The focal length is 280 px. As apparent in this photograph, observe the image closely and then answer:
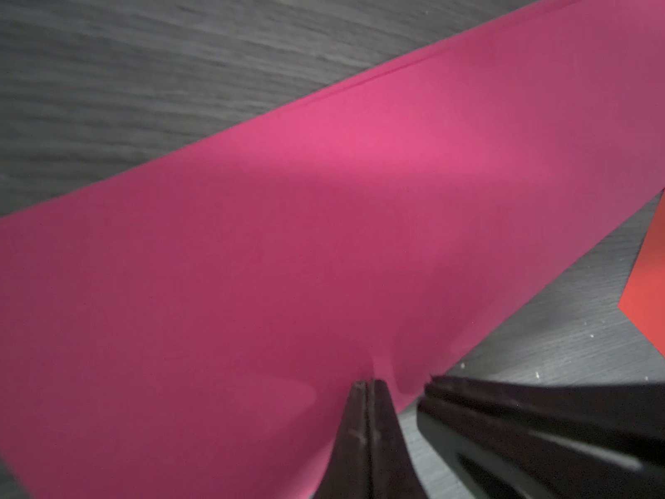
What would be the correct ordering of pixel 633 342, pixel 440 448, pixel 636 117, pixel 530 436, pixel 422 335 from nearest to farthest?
pixel 530 436
pixel 440 448
pixel 422 335
pixel 636 117
pixel 633 342

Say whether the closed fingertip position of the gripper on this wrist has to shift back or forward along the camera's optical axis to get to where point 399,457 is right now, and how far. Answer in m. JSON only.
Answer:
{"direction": "back", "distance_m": 0.033}

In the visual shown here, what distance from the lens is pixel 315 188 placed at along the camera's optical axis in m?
0.083

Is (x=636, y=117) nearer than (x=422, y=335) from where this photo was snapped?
No

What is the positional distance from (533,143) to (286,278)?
0.373 feet

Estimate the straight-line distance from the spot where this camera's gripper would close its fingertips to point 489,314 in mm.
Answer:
63

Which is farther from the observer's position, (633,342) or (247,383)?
(633,342)

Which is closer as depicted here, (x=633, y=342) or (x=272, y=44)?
(x=272, y=44)

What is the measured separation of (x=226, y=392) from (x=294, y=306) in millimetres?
28

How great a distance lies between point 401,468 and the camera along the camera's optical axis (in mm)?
60

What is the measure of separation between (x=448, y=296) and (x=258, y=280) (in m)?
0.069

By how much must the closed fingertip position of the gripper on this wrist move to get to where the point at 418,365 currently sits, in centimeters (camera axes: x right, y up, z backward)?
(2.2, 0.7, -0.7)

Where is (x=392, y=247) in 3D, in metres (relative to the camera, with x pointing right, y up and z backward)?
(0.021, 0.001, -0.094)

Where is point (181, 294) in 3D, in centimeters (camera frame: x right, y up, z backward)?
(-3.8, -1.1, -7.6)

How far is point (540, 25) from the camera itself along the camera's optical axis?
0.105m

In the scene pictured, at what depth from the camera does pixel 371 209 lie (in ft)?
0.294

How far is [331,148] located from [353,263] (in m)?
0.034

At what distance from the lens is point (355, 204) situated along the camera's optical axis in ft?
0.287

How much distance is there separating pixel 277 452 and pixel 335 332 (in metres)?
0.038

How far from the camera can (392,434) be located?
6.9 centimetres

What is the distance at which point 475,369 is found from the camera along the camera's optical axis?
11.6cm

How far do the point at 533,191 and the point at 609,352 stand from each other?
0.372 feet

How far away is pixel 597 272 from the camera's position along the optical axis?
0.136 m

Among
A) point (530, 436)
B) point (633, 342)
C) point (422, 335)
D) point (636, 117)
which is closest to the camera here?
point (530, 436)

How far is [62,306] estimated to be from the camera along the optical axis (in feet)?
0.227

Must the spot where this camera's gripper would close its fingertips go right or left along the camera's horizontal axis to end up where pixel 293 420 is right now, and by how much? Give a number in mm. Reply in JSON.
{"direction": "left", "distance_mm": 22}

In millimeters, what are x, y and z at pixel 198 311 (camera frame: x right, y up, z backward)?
(-34, -15, -77)
